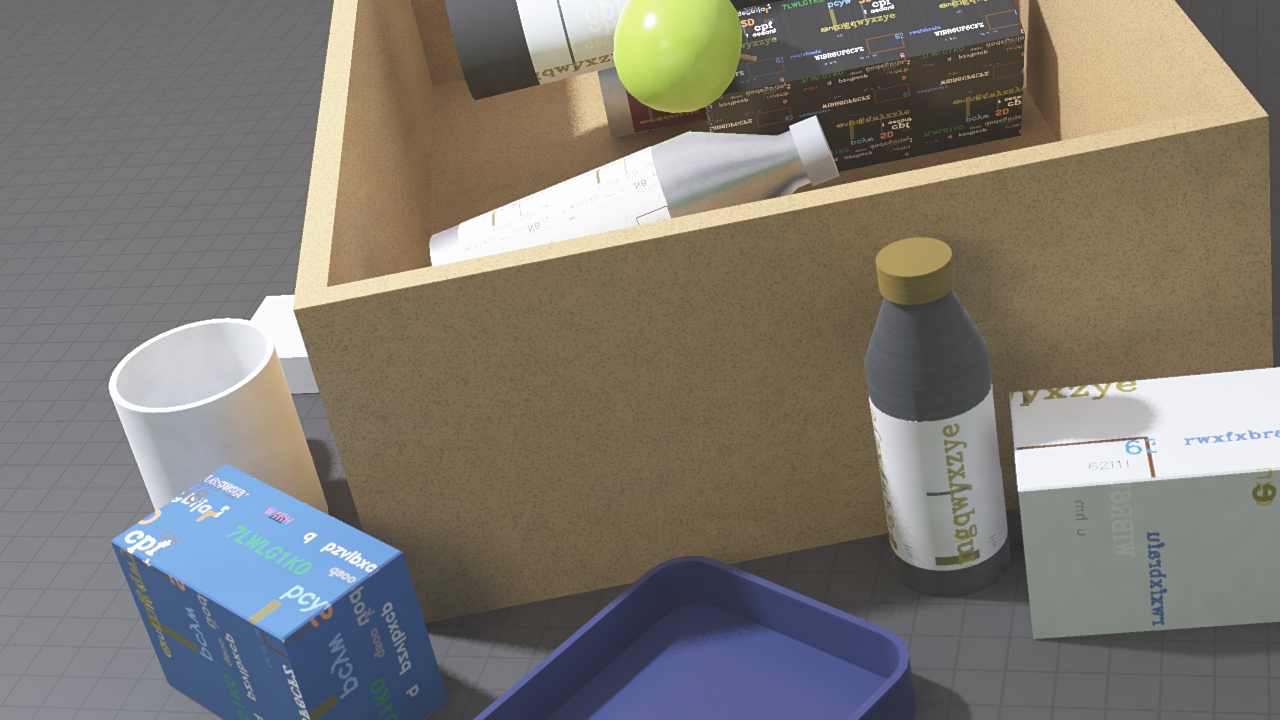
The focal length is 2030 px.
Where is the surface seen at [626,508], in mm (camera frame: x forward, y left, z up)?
(886, 6, -65)

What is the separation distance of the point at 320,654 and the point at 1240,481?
0.364 metres

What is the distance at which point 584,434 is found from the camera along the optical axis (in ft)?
2.836

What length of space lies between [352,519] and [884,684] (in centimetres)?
31.6

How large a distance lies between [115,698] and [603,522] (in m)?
0.233

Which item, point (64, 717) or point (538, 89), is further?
point (538, 89)

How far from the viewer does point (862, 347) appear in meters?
0.853

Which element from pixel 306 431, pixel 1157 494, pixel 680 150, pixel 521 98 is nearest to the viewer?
pixel 1157 494

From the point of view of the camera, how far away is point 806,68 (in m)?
1.125

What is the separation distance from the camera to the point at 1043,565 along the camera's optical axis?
807 mm

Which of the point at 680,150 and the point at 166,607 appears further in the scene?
the point at 680,150

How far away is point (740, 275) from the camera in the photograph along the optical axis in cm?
83.0

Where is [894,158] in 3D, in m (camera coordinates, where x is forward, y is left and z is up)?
(1.191, -0.150, 0.118)

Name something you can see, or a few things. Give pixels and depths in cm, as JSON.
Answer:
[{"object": "mug", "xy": [219, 423], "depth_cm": 92.1}, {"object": "box", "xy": [878, 75], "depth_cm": 112.9}]

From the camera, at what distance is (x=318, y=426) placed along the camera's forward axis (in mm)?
1067

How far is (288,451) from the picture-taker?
0.954 meters

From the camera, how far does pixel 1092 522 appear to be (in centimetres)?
79.3

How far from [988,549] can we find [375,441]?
263 mm
